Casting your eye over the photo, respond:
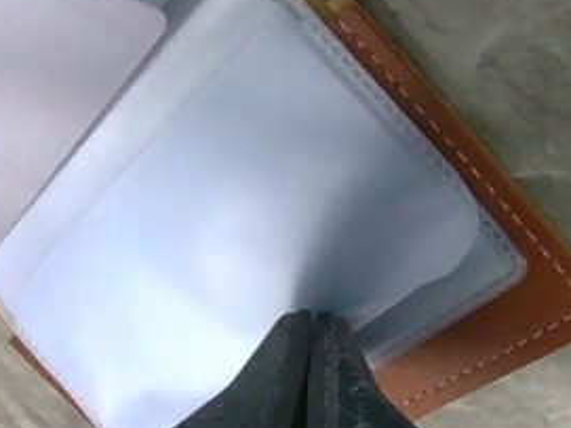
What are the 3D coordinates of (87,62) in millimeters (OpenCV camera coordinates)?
(-27, -21, 128)

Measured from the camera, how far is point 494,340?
138 mm

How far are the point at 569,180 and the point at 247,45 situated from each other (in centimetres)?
4.9

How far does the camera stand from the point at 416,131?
12.8cm

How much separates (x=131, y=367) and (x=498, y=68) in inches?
3.41

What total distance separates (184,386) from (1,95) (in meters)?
0.062

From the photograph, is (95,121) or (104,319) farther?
(104,319)

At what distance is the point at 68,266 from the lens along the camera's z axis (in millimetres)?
163

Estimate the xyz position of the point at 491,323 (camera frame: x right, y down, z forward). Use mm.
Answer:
(32, 17, 136)

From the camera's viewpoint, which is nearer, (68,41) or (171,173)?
(68,41)

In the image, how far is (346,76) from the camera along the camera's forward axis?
0.128 metres

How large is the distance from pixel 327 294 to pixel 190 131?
0.033 meters

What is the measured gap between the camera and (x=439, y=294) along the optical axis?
0.448ft

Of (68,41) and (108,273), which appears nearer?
(68,41)

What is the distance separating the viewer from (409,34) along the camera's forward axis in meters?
0.124

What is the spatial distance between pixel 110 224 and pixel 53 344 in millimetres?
30

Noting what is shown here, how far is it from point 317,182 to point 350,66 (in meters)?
0.019

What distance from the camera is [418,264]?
0.135m

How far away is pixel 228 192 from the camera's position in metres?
0.144

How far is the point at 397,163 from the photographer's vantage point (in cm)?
13.1

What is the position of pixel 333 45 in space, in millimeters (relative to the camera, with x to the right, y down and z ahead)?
(7, -23, 127)
